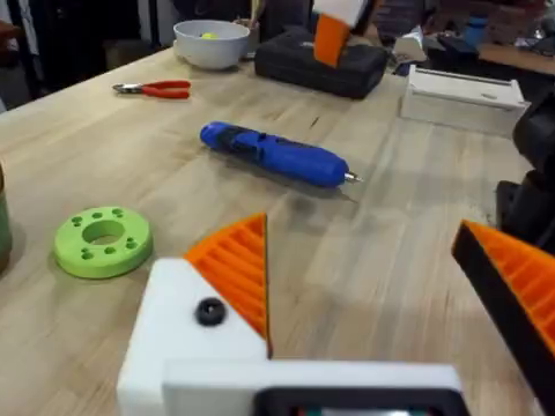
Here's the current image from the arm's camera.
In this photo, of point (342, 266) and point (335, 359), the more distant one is point (342, 266).
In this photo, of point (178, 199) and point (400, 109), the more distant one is point (400, 109).
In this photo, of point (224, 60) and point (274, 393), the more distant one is point (224, 60).
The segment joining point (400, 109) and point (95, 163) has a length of 529 millimeters.
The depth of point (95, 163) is 530 millimeters.
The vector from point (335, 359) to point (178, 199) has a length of 256 millimeters.
